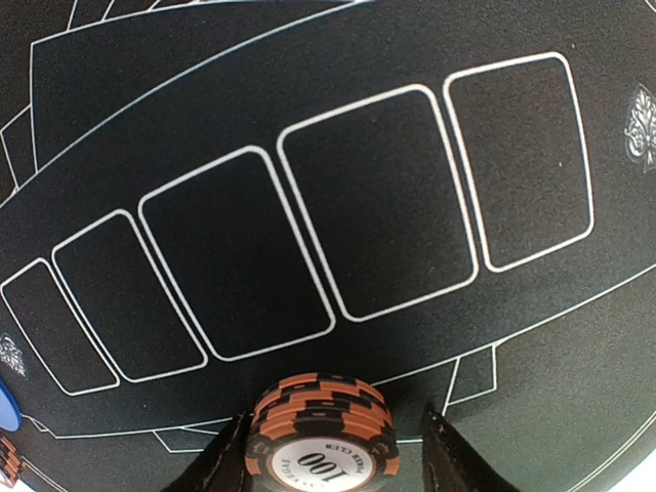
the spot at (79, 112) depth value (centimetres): 6
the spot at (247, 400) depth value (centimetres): 9
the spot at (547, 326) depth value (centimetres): 8
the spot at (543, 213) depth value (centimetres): 7
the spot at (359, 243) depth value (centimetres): 7
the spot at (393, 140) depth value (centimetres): 7
